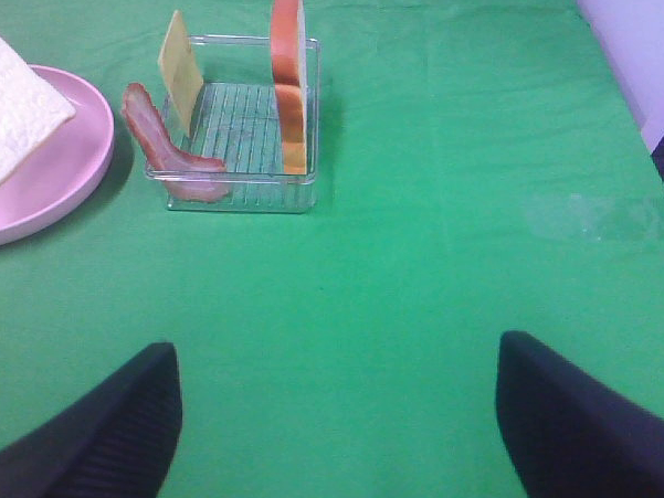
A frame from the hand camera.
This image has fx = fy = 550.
lens-to-pixel (417,131) distance (mm):
524
pixel (322,4) to pixel (481,290) depth separation (mm):
234
Euclidean pixel (465,363)–pixel (322,4) (mm):
469
distance camera to pixel (599,328) (mm):
402
